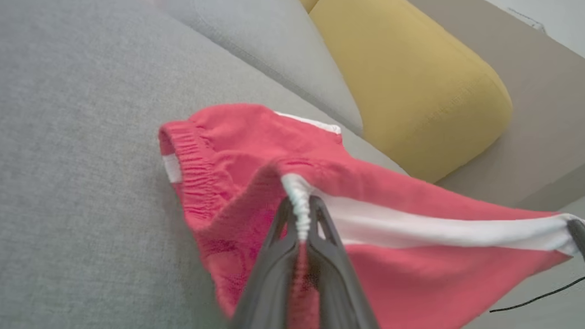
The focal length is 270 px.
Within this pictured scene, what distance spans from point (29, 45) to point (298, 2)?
4.468 feet

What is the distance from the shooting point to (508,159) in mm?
803

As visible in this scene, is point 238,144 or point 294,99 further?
point 294,99

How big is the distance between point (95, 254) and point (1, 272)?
35 millimetres

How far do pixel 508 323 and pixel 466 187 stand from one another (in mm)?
489

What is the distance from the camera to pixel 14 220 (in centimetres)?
12.1

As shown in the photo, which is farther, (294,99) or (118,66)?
(294,99)

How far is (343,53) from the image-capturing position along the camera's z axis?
1121 millimetres

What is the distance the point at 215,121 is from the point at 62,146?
0.281 ft

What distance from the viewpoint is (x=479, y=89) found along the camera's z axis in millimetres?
693

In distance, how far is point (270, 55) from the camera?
2.000 ft

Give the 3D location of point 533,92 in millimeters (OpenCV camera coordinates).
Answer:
(749, -226, 816)

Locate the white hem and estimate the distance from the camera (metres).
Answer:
(300, 210), 0.088 metres

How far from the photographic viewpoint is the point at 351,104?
817mm

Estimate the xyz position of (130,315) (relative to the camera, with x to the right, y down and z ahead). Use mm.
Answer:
(-80, 75, 130)

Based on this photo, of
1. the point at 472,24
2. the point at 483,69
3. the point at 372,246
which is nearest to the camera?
the point at 372,246

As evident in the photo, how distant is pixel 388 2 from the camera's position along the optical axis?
3.515 ft

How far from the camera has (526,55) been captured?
87.4 centimetres
